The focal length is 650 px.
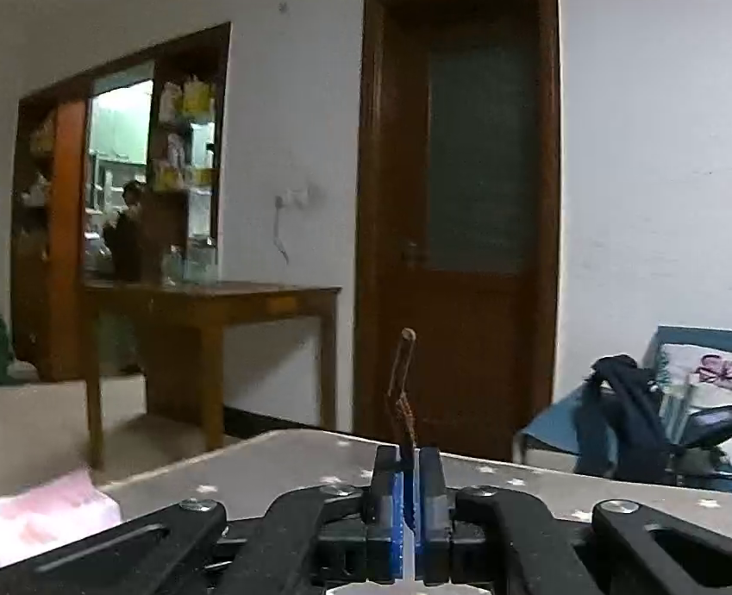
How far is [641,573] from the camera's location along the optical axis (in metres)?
0.077

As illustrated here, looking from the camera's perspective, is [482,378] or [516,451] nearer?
[516,451]

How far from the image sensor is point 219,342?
2112mm

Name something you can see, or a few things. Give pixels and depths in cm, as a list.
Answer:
- dark wooden door (459,209): 267.3 cm

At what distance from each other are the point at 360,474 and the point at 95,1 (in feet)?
13.325

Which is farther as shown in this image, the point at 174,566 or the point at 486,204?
the point at 486,204

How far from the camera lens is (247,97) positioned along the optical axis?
2944 mm

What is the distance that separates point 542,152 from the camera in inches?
87.34

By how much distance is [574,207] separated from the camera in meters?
2.165

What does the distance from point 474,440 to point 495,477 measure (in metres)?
1.970

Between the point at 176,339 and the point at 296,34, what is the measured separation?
163.4 centimetres

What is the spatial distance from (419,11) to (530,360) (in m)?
1.530

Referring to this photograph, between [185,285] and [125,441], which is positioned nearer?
[185,285]

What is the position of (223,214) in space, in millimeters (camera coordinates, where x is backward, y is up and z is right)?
(-3051, 404, -694)

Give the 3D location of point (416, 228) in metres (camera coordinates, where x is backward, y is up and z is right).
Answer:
(-2.778, 0.299, 0.220)

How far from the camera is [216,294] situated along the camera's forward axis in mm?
2145

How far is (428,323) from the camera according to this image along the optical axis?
8.973ft

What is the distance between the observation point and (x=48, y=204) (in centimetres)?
401.6
